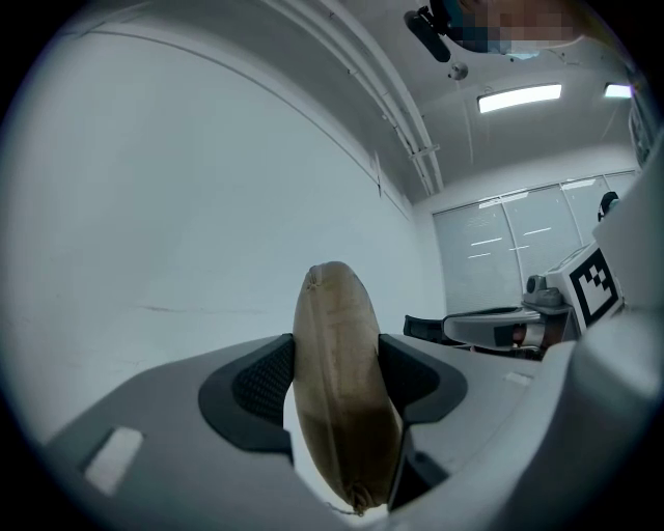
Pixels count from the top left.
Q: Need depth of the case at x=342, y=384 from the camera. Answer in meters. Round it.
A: About 0.07 meters from the camera.
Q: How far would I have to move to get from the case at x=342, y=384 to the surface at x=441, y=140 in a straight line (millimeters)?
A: The distance is about 3166 millimeters.
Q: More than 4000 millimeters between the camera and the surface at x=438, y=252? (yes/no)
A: no
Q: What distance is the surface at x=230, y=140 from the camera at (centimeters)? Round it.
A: Close to 41 centimeters.
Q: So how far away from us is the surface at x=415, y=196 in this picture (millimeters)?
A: About 2248 millimeters.
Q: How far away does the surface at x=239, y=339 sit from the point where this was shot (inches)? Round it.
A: It's 15 inches away.
